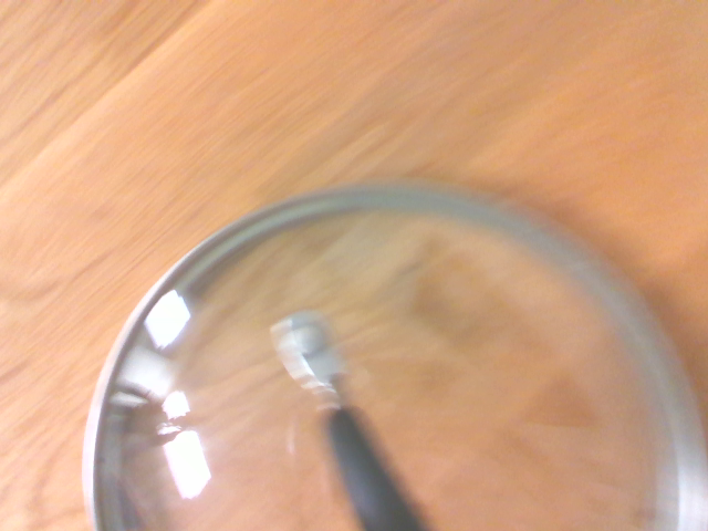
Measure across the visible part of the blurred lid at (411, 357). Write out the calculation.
Physical size ≈ 15.2 cm
Edge pixels: (108, 357), (673, 357)
Apparent size = 673 - 108 = 565 px
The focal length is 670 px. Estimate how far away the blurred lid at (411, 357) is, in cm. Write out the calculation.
Distance from the camera = focal length * physical size / apparent size = 670 * 15.2 / 565 = 18.0 cm
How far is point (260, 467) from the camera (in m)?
0.183
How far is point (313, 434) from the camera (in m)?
0.183
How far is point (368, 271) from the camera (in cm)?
18.1
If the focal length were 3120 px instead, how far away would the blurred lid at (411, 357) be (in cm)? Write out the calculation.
Distance from the camera = focal length * physical size / apparent size = 3120 * 15.2 / 565 = 83.9 cm
